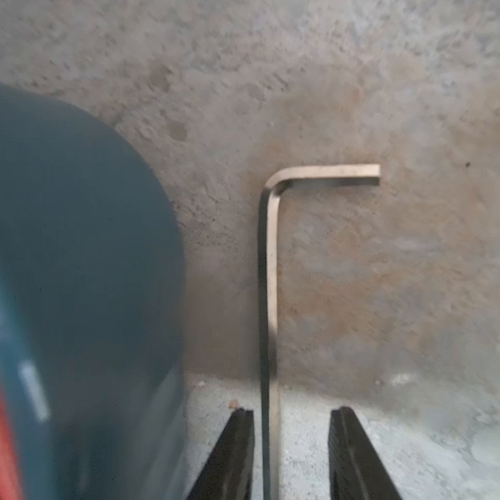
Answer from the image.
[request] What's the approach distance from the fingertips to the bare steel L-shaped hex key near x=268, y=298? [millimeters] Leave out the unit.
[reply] 20
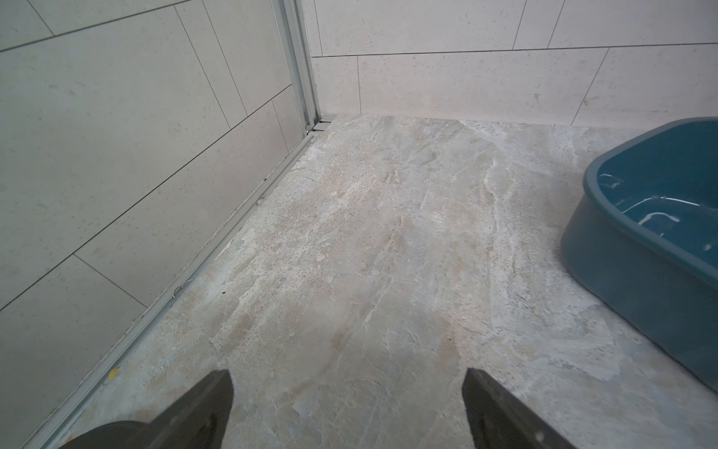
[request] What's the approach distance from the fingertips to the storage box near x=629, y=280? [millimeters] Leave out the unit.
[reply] 62
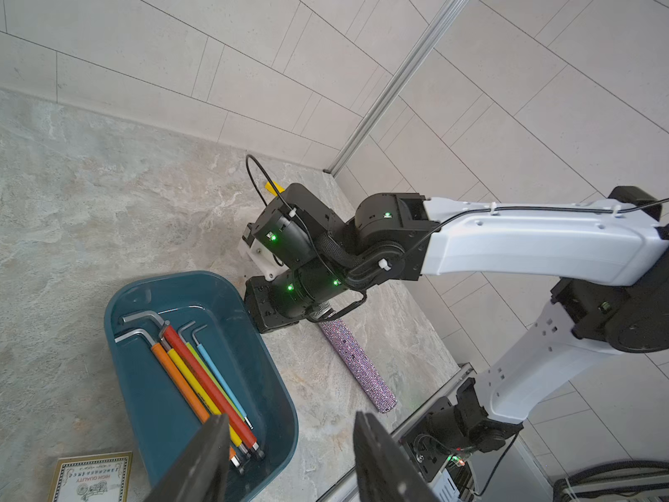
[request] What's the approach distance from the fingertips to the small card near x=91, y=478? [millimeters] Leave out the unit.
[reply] 74
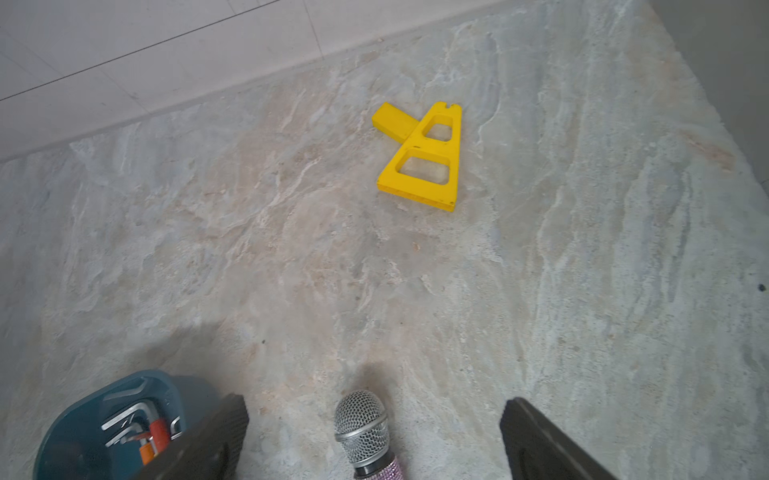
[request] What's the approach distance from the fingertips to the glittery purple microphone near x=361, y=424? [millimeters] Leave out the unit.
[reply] 81
